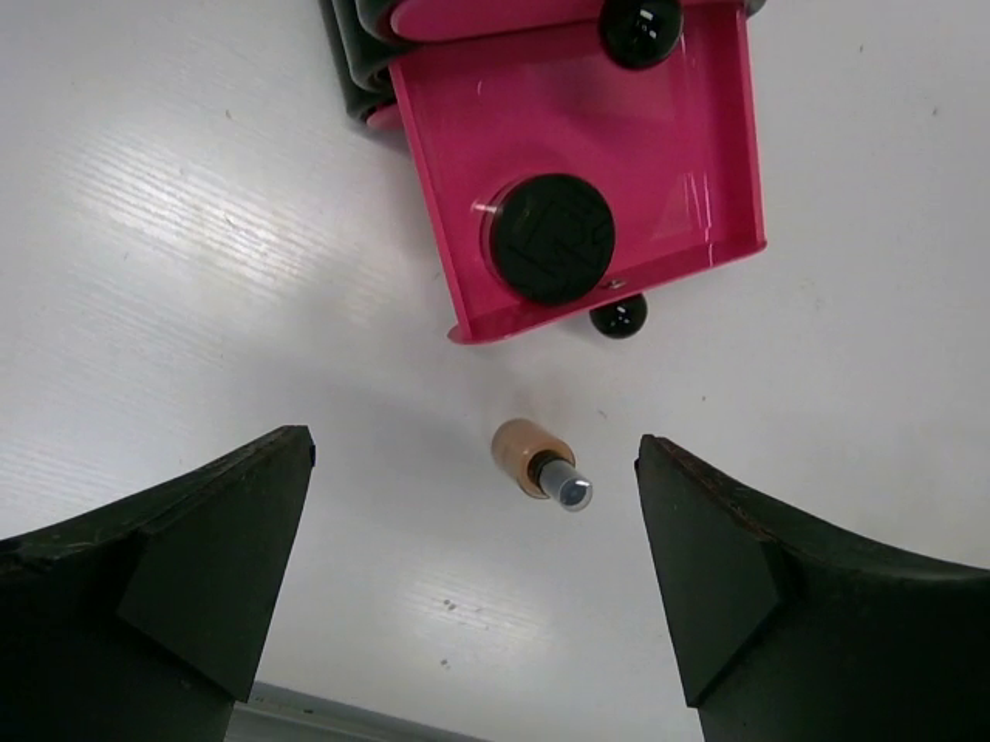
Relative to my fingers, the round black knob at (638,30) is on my right.
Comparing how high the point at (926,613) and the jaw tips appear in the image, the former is lower.
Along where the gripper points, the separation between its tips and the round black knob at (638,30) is 5.9 inches.
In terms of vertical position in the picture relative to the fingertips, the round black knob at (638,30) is further up.
